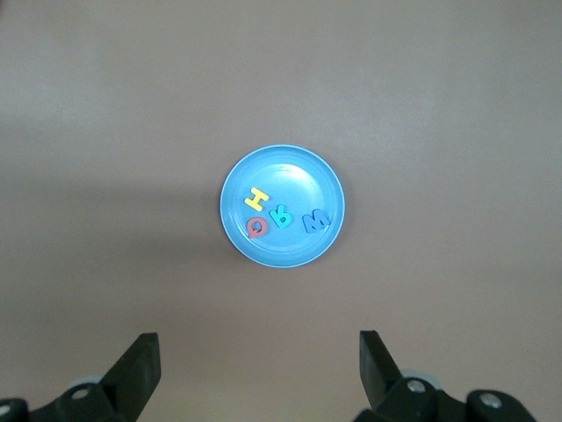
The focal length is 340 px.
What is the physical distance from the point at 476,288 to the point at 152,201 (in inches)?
22.45

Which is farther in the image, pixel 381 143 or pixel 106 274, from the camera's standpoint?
pixel 106 274

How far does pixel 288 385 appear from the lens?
0.616 meters

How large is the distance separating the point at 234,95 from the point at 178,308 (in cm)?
37.5

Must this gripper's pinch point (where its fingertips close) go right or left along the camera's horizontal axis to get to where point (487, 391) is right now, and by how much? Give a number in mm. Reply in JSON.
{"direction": "right", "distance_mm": 72}

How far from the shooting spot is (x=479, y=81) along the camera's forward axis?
20.71 inches

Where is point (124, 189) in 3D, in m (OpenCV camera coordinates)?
(-0.265, -0.038, 0.566)

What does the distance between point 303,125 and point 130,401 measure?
1.572ft

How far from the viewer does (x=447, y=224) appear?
56.2 centimetres

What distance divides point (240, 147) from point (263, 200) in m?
0.094

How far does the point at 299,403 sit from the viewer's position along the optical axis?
2.040 feet

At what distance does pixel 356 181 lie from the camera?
555 millimetres

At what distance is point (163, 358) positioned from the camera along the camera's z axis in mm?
613

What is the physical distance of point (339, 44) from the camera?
523 mm

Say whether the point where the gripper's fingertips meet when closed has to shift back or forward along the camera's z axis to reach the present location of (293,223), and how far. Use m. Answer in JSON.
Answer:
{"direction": "forward", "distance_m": 0.399}

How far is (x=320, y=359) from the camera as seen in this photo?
60.6 cm

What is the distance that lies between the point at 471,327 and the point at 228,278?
0.433 meters

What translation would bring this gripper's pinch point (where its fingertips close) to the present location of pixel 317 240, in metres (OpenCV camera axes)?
(0.067, -0.014, 0.395)

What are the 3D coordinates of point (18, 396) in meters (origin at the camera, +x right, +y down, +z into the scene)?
(-0.494, 0.345, 0.632)

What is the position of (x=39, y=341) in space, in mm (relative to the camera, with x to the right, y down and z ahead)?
(-443, 235, 614)

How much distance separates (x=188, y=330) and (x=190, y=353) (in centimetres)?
4.6

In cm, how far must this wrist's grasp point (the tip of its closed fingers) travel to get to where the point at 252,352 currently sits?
48.6

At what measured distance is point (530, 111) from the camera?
53.0 centimetres

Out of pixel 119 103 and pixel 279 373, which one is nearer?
pixel 119 103

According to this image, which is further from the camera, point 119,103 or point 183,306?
point 183,306
